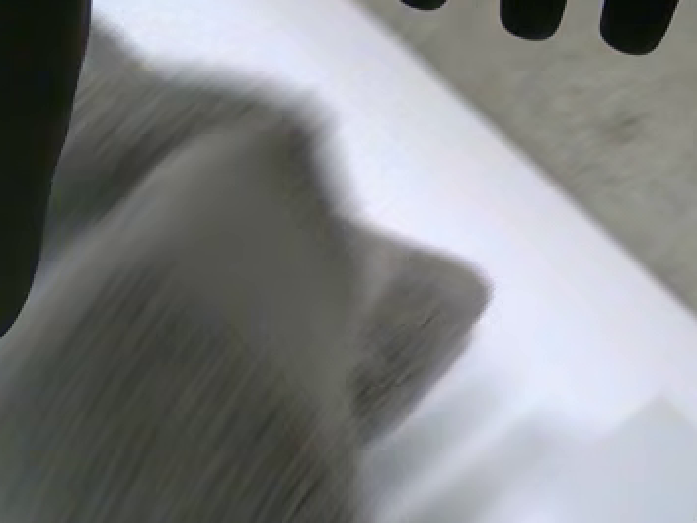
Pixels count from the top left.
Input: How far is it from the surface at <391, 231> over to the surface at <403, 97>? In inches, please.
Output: 8.4
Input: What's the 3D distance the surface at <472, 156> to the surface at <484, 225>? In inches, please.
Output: 4.2
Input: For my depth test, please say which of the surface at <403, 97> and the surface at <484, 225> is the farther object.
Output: surface at <403, 97>
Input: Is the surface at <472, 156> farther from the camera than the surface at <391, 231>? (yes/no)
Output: Yes
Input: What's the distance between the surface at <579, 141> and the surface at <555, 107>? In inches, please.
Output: 1.4
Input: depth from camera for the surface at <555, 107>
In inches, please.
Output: 25.0
